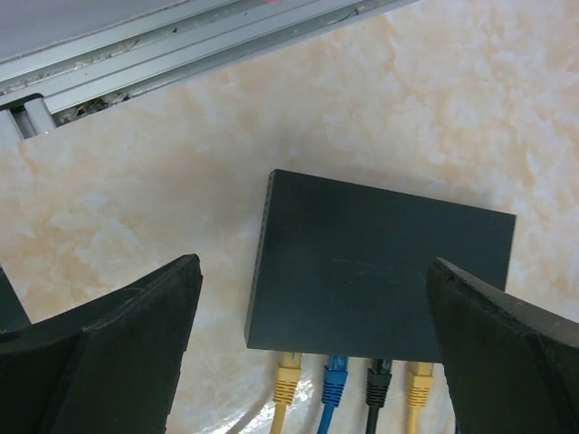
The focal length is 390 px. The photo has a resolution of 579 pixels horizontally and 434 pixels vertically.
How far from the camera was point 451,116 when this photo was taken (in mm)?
260

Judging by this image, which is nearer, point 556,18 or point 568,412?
point 568,412

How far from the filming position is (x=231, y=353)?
0.237m

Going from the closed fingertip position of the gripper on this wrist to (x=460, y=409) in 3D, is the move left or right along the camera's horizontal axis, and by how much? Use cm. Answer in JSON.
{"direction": "right", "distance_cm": 4.3}

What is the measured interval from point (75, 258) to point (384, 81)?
0.214m

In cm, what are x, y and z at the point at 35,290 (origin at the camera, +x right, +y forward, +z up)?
(-13.8, 21.8, -4.0)

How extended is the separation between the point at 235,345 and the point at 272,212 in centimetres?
8.7

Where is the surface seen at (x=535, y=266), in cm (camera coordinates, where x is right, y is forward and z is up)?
(17.9, 27.4, -3.6)

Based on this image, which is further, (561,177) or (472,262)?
(561,177)

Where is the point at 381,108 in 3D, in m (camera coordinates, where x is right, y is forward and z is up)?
(0.060, 0.251, 0.070)

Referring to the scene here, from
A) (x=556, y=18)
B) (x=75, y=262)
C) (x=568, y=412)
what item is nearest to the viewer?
(x=568, y=412)

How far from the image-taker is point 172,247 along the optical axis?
9.05 inches

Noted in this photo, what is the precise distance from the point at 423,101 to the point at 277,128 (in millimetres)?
101

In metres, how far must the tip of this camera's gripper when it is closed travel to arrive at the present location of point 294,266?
0.068

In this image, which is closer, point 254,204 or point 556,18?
point 254,204

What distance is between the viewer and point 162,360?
0.115 m

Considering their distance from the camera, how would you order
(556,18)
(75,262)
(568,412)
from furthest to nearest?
(556,18) > (75,262) > (568,412)

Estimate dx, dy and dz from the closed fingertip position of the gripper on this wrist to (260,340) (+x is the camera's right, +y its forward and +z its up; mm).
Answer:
(-24, 65, -48)

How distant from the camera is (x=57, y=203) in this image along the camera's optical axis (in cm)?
21.9

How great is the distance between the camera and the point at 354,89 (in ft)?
0.811

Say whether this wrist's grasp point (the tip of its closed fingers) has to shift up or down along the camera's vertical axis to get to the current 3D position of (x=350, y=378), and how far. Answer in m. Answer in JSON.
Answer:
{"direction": "down", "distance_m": 0.085}

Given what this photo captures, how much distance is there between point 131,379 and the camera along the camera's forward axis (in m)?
0.096

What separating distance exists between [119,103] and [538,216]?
289 mm

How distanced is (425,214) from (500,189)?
0.079 m

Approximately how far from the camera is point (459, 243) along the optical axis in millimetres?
235

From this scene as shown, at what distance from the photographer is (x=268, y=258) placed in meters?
0.214

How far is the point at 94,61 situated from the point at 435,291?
8.82 inches
